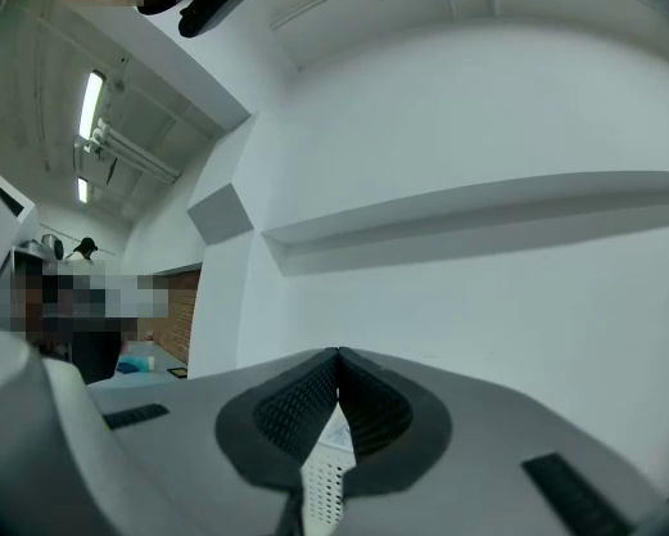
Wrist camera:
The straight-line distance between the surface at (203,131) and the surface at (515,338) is two hundred ninety-three centimetres.
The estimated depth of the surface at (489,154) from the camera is thirty-nine centimetres.
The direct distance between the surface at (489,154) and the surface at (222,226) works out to ninety-nine centimetres.
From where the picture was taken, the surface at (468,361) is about forty-five centimetres away.
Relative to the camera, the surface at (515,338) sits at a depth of forty centimetres.
